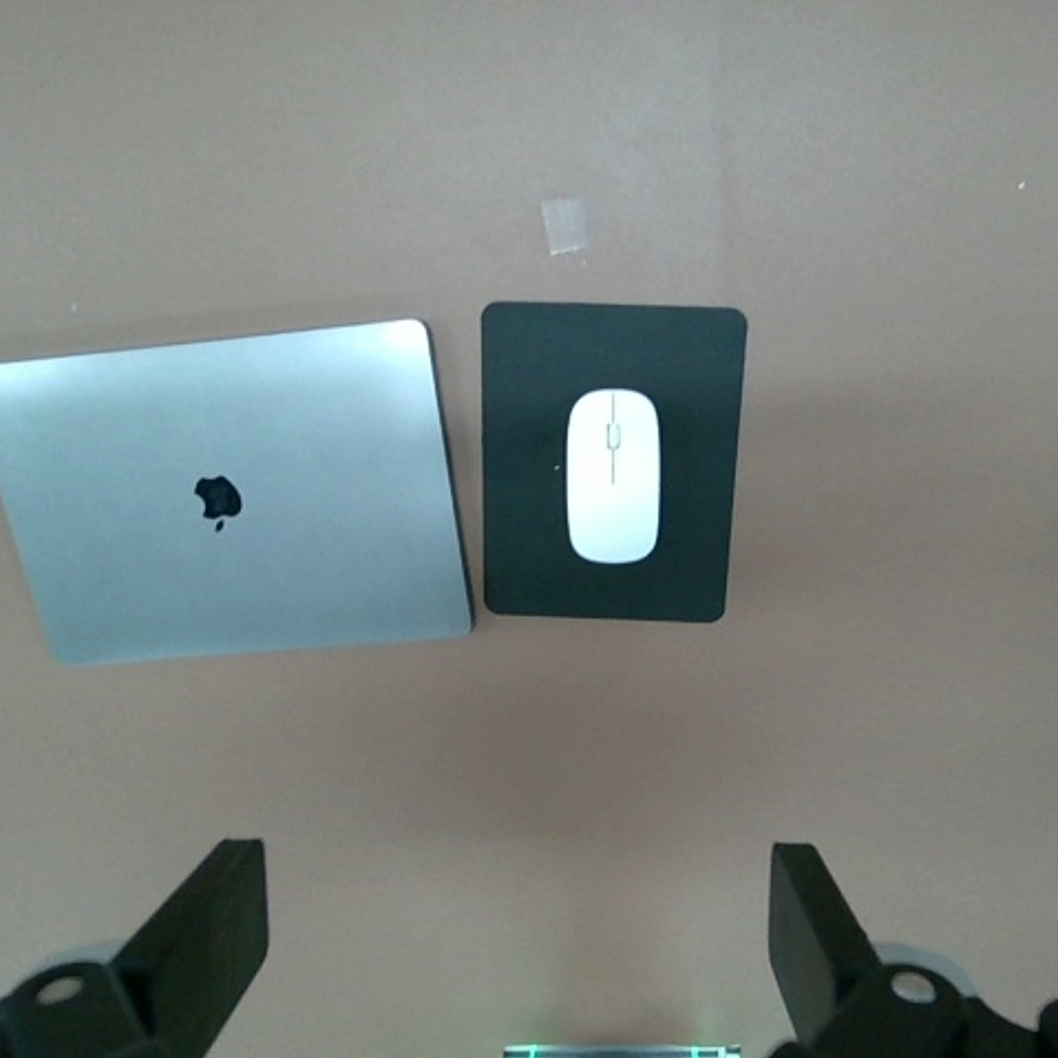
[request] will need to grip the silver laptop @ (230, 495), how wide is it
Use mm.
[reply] 211 mm
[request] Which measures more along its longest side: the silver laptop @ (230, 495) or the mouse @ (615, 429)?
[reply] the silver laptop
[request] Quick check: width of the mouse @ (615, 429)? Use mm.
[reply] 60 mm
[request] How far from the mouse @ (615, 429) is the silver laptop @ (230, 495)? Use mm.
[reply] 255 mm
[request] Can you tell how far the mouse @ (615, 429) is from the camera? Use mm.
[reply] 541 mm
